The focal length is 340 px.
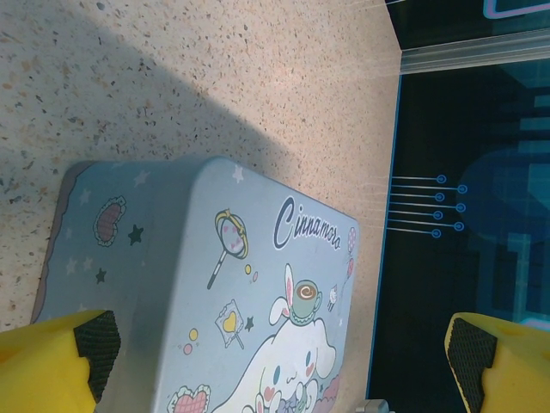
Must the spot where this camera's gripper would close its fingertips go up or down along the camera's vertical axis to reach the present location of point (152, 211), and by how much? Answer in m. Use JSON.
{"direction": "up", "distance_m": 0.033}

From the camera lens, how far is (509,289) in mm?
596

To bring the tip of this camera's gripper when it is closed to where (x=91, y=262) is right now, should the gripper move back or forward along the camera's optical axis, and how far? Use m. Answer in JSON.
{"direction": "forward", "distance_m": 0.023}

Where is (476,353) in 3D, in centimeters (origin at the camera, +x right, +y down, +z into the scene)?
(4.9, 3.6, 8.0)

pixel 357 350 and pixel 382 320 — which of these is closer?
pixel 357 350

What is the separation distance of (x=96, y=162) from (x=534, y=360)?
0.496 feet

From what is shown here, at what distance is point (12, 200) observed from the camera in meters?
0.121

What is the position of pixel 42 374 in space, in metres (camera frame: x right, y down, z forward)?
(-0.047, 0.034, 0.067)

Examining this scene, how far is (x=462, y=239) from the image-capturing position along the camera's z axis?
64.2 centimetres

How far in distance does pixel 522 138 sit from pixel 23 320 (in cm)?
75.9

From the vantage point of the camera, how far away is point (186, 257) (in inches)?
3.82

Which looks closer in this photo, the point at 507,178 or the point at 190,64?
the point at 190,64

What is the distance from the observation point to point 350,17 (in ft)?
1.336

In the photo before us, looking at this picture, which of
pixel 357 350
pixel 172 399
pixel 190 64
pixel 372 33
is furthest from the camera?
pixel 357 350

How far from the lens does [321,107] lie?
1.161 ft

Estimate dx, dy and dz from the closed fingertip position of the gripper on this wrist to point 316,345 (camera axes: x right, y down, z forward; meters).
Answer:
(0.023, 0.045, 0.097)

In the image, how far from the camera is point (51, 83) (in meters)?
0.129

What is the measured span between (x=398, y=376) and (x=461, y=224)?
1.077 feet

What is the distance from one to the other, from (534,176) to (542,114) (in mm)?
115

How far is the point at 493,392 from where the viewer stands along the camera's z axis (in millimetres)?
74

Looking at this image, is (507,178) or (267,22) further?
(507,178)

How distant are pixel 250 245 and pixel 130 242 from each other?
41mm

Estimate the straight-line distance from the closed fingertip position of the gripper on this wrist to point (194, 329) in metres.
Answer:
0.027

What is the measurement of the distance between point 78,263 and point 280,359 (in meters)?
0.094

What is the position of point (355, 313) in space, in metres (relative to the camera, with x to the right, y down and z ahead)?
(0.126, 0.168, 0.521)

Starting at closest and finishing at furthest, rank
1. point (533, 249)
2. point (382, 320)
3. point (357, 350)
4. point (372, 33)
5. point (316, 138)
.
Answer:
point (316, 138) → point (372, 33) → point (357, 350) → point (533, 249) → point (382, 320)

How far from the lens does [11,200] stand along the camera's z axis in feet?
0.396
